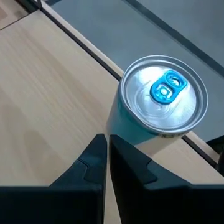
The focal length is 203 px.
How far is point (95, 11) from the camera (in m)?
1.55
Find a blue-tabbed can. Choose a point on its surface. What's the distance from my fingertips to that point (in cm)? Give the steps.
Where the fingertips would meet: pixel (112, 145), depth: about 10.9 cm
Blue-tabbed can: pixel (160, 104), depth: about 11.5 cm
Forward = object depth - fingertip depth = 11.5 - 10.9 = 0.6 cm
Right of the fingertips: about 2.8 cm
Down from the fingertips: about -2.3 cm
Total distance = sqrt(forward^2 + right^2 + down^2) = sqrt(0.6^2 + 2.8^2 + (-2.3)^2) = 3.7 cm
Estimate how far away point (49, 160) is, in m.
0.23
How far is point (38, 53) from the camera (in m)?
0.29
